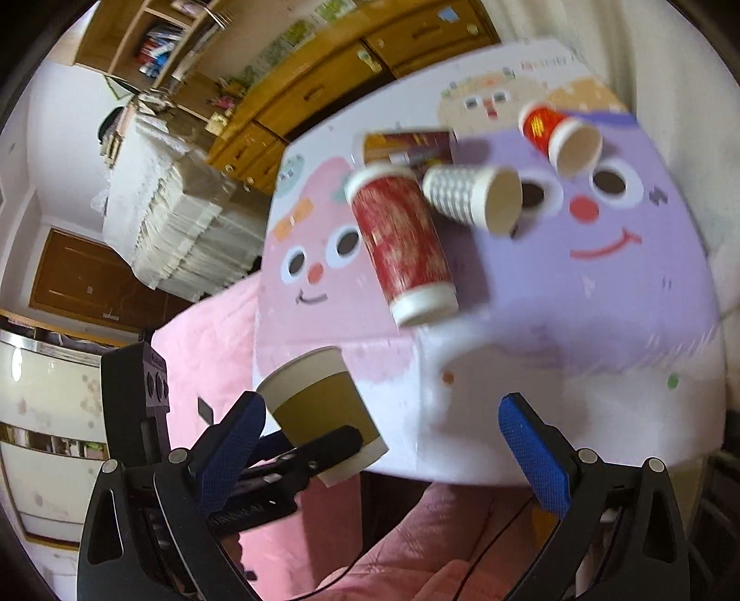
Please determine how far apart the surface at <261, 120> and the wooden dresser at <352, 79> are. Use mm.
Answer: about 438 millimeters
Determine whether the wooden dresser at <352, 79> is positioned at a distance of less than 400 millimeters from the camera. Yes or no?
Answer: no
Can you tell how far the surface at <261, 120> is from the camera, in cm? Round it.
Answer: about 93 centimeters
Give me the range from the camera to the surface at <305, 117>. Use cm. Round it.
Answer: about 95 centimeters
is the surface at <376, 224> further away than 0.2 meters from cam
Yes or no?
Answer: yes
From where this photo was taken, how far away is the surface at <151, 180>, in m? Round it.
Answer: about 1.16 meters
